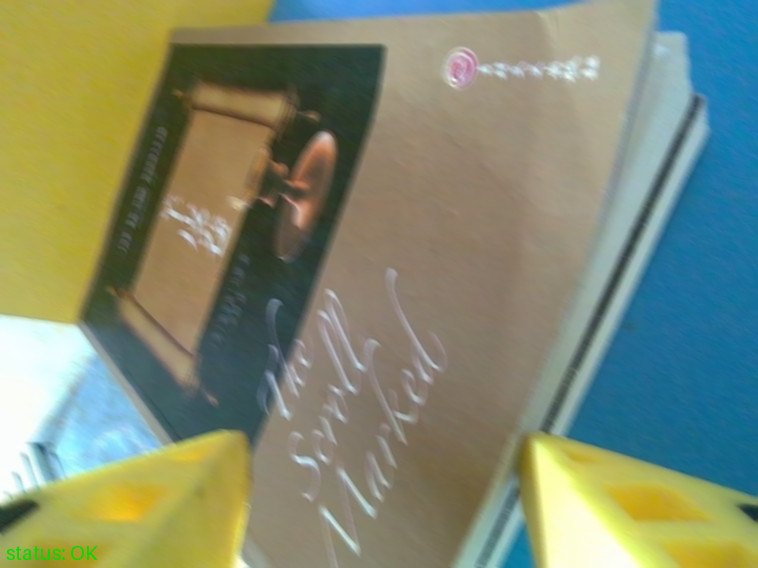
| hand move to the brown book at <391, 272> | right 0.1 centimeters, up 2.7 centimeters, forward 2.9 centimeters |
